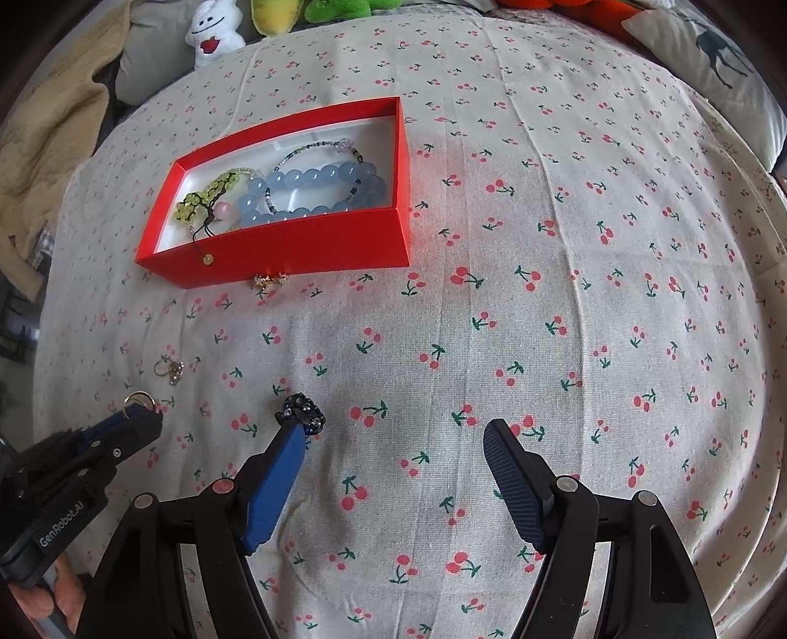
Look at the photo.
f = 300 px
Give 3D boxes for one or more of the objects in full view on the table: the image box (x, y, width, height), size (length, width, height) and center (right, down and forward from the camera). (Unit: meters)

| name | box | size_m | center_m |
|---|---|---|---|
| red box | [136, 97, 274, 192] | [0.184, 0.101, 0.052] | [-0.082, -0.079, 0.172] |

